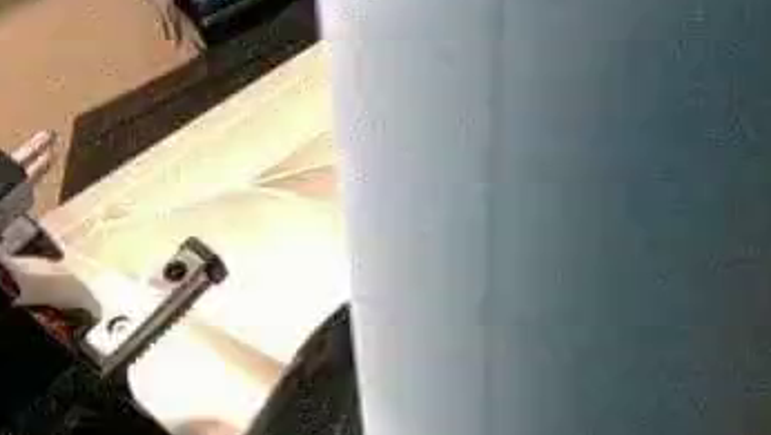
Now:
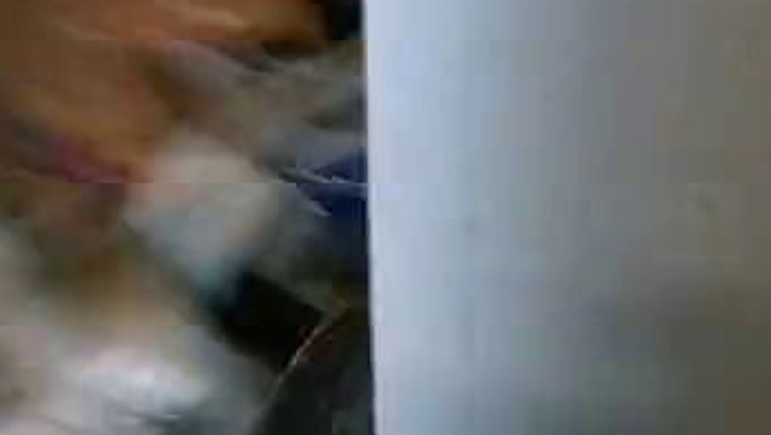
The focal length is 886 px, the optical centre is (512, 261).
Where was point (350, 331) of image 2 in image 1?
on the gripper
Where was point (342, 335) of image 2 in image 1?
on the gripper
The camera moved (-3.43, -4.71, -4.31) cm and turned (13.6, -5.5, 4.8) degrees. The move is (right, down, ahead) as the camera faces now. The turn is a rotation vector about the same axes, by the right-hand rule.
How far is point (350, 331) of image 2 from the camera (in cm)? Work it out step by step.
Match in image 1: it moves with the camera, so can't triangulate
Depth by eye ≈ 8.9 cm
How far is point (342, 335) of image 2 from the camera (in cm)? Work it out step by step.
Match in image 1: it moves with the camera, so can't triangulate
Depth by eye ≈ 8.9 cm
